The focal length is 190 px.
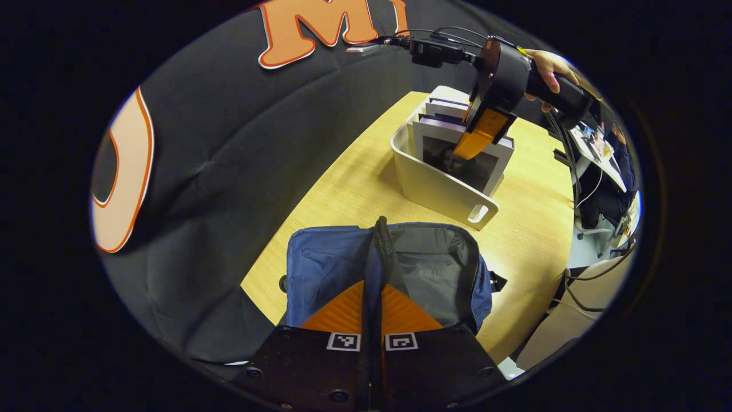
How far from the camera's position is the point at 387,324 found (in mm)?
80

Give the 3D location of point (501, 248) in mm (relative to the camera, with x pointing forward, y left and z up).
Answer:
(331, -320, -104)

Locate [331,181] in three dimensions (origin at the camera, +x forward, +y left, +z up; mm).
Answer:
(506, 93, 88)

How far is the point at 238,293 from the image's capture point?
16.54 inches

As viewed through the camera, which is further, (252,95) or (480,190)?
(480,190)

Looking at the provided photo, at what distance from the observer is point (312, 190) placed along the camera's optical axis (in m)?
0.506

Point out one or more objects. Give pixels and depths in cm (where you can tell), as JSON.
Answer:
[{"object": "black carry strap", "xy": [384, 246]}, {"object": "white bookshelf", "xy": [437, 191], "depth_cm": 33.1}, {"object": "pale wooden table", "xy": [354, 189], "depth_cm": 48.1}]

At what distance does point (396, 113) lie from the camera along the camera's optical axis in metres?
0.584

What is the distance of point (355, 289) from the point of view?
124mm

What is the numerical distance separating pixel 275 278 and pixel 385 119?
0.676m

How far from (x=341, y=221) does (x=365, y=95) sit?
41.9 cm

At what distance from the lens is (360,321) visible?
83 mm

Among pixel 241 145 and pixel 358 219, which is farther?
pixel 358 219

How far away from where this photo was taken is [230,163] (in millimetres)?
246

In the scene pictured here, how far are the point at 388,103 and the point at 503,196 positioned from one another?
530mm

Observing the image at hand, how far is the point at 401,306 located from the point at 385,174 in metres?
0.421

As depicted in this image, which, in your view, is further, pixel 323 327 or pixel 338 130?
pixel 338 130

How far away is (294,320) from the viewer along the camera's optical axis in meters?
0.292
